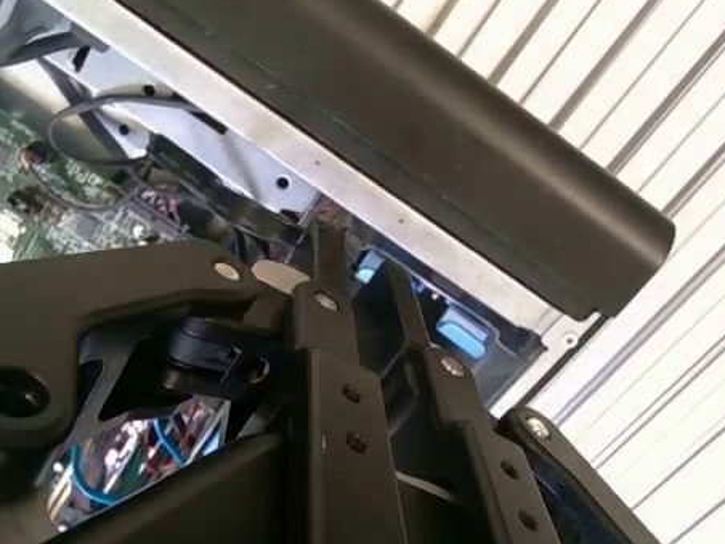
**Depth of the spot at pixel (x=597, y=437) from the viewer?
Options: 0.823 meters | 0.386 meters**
0.386 meters

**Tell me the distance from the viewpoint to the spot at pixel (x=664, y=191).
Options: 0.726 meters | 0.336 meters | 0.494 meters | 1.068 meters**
0.336 meters

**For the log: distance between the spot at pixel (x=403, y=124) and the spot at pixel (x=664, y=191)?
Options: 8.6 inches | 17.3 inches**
8.6 inches

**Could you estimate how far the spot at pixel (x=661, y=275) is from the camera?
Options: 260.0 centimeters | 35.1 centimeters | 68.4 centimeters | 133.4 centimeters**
35.1 centimeters

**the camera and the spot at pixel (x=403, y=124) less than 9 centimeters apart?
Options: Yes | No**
No

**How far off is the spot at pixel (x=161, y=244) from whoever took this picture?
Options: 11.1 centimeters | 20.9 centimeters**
11.1 centimeters

